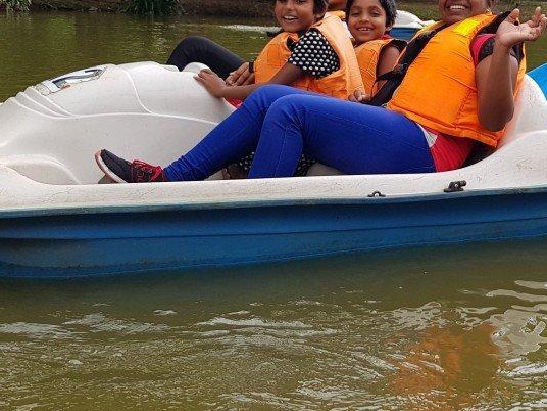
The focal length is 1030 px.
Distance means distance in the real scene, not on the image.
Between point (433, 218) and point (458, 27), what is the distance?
81cm

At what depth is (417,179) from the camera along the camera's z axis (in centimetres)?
410

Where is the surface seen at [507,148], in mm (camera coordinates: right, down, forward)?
(1007, -240, 4355)

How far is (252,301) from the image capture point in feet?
12.3

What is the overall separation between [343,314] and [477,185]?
3.17ft

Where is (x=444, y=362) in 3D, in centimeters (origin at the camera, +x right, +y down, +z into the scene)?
(53, 49, 321)

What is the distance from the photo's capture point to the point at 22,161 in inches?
169

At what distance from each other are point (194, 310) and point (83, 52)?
9595 millimetres

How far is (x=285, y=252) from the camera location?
411 cm

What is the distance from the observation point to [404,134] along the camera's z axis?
425cm

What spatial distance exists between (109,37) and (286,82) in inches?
445

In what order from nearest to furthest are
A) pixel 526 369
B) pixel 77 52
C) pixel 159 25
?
pixel 526 369
pixel 77 52
pixel 159 25

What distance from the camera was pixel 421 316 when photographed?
11.9ft

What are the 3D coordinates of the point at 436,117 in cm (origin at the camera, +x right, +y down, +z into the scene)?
(69, -37, 433)

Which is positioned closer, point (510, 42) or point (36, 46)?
point (510, 42)

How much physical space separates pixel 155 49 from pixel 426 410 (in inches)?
429

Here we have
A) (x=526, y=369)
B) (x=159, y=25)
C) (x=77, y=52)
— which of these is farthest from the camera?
(x=159, y=25)

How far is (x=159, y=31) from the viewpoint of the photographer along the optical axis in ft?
56.7

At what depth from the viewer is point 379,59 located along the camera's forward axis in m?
5.12

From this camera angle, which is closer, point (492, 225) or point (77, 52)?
point (492, 225)

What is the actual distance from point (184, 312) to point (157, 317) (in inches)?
3.9

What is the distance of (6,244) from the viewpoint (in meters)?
3.82

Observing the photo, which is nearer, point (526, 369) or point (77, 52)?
point (526, 369)
